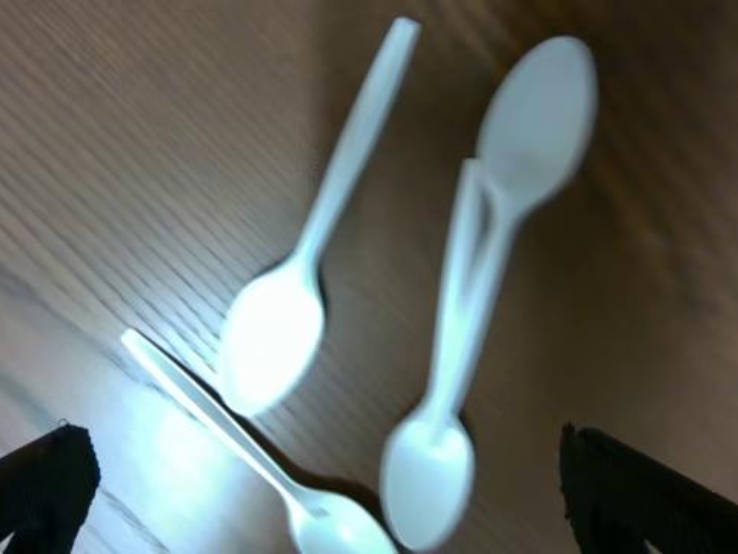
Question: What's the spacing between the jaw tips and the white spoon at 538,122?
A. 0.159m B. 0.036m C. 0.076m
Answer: A.

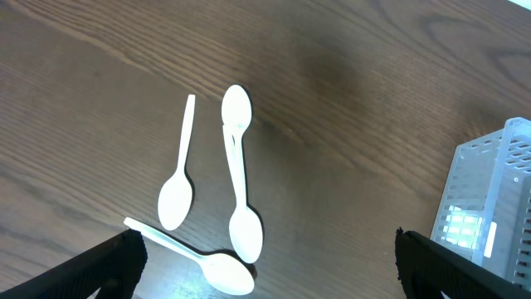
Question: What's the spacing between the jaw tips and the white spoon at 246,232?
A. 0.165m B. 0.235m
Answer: B.

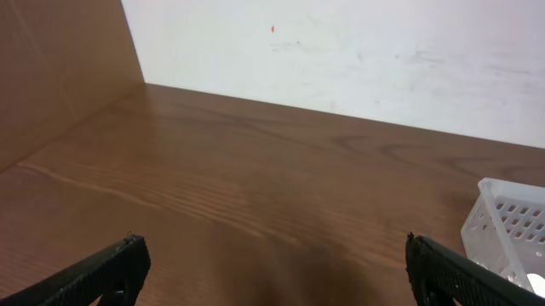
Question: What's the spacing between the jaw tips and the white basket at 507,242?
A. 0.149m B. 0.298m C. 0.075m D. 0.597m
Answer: B.

